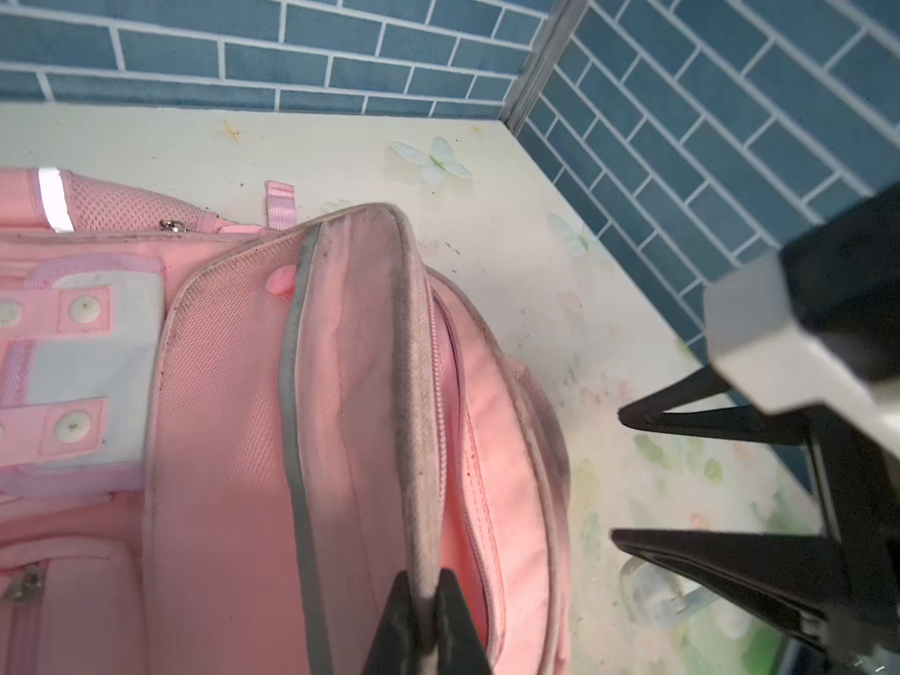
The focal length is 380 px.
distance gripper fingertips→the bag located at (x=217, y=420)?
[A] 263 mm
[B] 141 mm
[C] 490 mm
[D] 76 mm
B

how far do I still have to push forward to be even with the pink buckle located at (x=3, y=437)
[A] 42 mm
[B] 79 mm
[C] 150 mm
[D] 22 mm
B

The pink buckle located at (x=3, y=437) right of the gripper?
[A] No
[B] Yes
A

